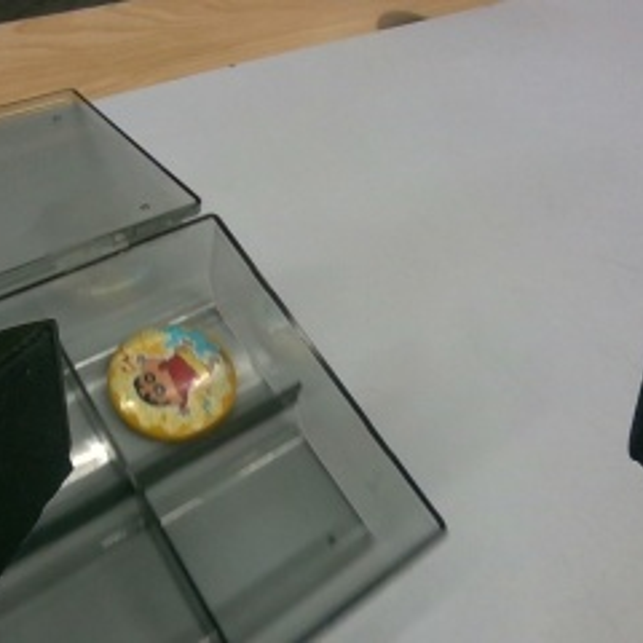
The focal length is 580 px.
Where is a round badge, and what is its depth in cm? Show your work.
Location: (170, 379)
Edges: (129, 340), (212, 424)
Span in pixels = √((212 − 129)² + (424 − 340)²) = 118 px
Actual span ≈ 4.3 cm
Distance from the camera = focal length × actual span ÷ span in pixels = 580 × 4.3 ÷ 118 = 21.1 cm
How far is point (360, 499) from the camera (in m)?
0.200
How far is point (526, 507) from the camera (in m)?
0.212
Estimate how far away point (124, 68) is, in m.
0.319
